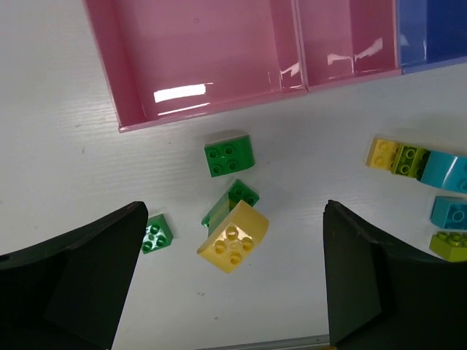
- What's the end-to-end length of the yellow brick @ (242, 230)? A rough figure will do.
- 2 inches
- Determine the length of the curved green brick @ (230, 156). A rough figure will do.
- 2 inches
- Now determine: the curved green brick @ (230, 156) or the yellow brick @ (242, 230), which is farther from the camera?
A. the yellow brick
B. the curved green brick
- B
